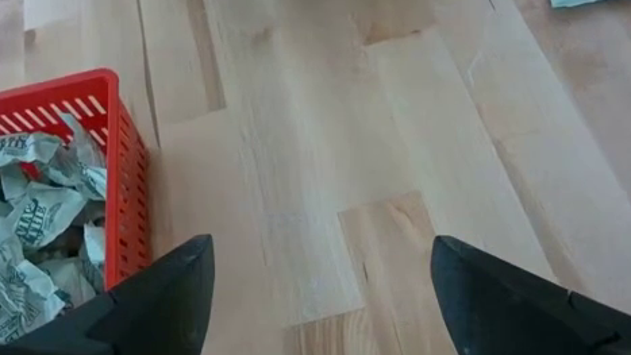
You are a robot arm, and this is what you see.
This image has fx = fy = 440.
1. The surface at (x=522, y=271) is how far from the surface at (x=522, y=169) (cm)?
15.3 cm
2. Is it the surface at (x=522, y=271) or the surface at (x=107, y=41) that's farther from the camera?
the surface at (x=107, y=41)
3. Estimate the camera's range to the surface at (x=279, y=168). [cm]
23.8 cm
